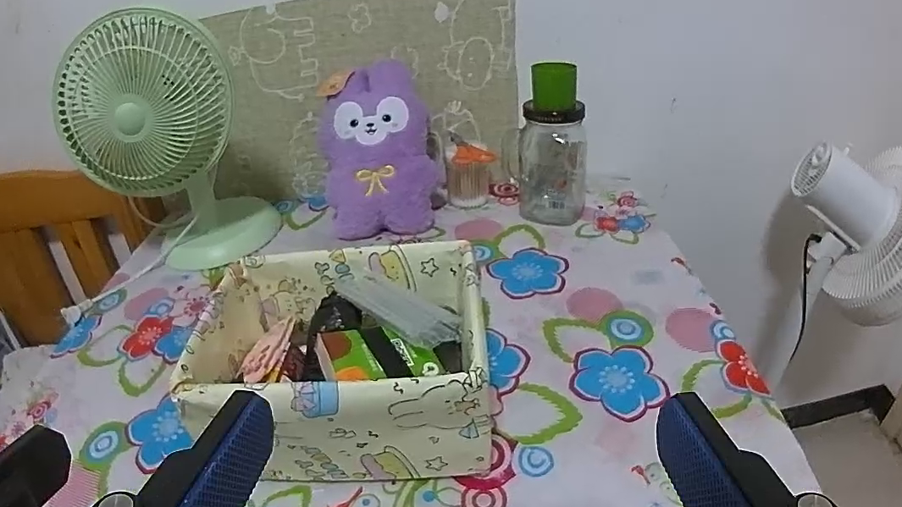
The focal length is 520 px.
**In cm, what is the displacement from the camera's optical center to the white fan? Use the axes x right, y down, z forward.**
(60.4, -5.6, 54.8)

**Please state where the purple plush toy is relative to the camera as three numbers (x, y, z) in cm, using axes x right, y down, z forward.**
(-10.4, -15.1, 59.9)

